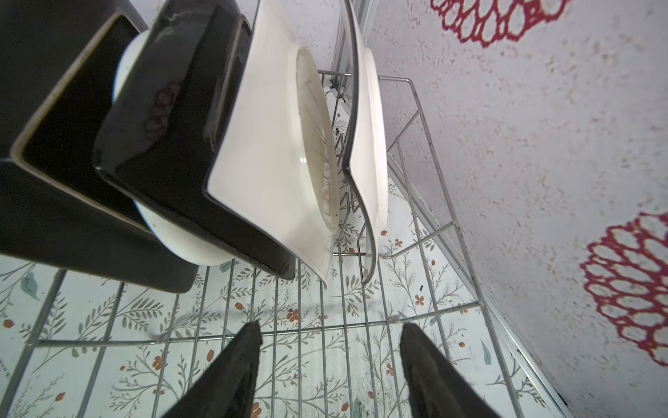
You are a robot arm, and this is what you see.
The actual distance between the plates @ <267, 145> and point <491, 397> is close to thirty-six centimetres.
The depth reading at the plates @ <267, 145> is twelve centimetres.
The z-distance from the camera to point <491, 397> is twenty-eight centimetres.
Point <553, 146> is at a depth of twenty-five centimetres.
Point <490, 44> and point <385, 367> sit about thirty-seven centimetres from each other.
